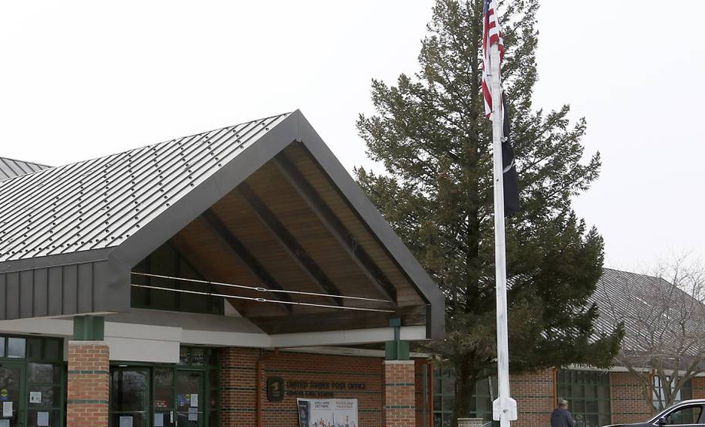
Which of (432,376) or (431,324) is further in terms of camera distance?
(432,376)

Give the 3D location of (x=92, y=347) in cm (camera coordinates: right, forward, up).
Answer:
(-400, 1655, -207)

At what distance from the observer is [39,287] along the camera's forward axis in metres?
16.7

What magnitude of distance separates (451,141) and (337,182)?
7.97 meters

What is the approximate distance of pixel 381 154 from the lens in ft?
89.6

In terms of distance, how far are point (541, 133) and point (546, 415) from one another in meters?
11.5

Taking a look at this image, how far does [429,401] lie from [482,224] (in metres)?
6.73

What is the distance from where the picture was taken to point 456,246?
2631 cm

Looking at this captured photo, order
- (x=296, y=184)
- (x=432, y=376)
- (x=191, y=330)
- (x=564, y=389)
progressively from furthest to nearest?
(x=564, y=389)
(x=432, y=376)
(x=191, y=330)
(x=296, y=184)

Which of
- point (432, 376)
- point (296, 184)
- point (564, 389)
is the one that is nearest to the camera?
point (296, 184)

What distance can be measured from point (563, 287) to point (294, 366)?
22.2ft

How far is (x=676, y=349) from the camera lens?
33595mm

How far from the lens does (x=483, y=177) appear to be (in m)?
25.7

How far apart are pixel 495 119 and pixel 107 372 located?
25.8ft

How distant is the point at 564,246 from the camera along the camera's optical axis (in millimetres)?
25789

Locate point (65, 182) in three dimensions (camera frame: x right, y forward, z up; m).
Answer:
(-5.61, 21.03, 0.60)

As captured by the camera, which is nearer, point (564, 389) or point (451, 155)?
point (451, 155)

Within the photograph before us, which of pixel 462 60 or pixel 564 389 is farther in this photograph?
pixel 564 389

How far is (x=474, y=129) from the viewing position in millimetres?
26512

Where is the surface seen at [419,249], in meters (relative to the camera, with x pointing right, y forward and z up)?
(1.56, 25.73, -0.85)

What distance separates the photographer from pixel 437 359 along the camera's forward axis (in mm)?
25892

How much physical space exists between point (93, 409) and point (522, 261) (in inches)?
481

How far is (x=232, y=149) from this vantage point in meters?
18.2
